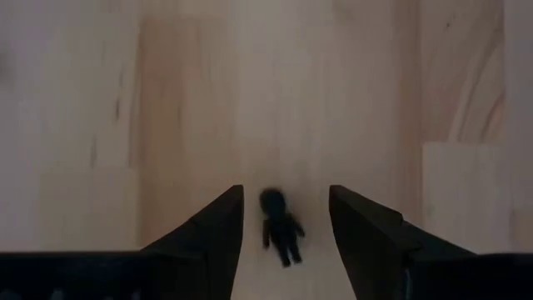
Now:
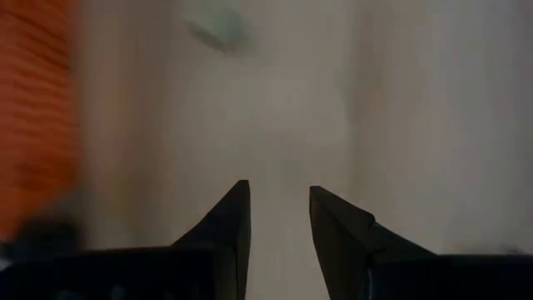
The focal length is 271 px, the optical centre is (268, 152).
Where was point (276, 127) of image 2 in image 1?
[31, 175]
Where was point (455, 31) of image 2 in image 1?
[272, 47]
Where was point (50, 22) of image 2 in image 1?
out of view
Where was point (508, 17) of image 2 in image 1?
[335, 32]
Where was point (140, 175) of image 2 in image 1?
out of view
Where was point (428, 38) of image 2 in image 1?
[237, 57]
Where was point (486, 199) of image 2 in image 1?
[327, 263]
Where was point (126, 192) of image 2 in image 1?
out of view
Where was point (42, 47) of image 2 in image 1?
out of view
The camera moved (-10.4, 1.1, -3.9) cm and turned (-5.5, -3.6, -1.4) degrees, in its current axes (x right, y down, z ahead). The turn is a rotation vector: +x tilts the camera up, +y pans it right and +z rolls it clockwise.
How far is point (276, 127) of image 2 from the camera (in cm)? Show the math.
Match in image 1: (31, 175)
Lens distortion: small
Without the rotation = (31, 175) rotated by (5.5, 3.6, 1.4) degrees = (60, 143)
Parallax in x = 60 - 276 = -216 px
Pixels from centre = 60 - 268 = -208 px
Depth = (focal length × move right - pixels from centre × move ahead) / parallax = (271 × (-10.4) - (-208) × (-3.9)) / (-216) = (-2818.4 - 811.2) / (-216) = -3629.6 / (-216) = 16.8 cm
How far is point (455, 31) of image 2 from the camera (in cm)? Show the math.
Match in image 1: (272, 47)
Lens distortion: small
Without the rotation = (272, 47) rotated by (5.5, 3.6, 1.4) degrees = (293, 16)
Parallax in x = 293 - 455 = -162 px
Pixels from centre = 293 - 268 = 25 px
Depth = (focal length × move right - pixels from centre × move ahead) / parallax = (271 × (-10.4) - 25 × (-3.9)) / (-162) = (-2818.4 - (-97.5)) / (-162) = -2720.9 / (-162) = 16.8 cm
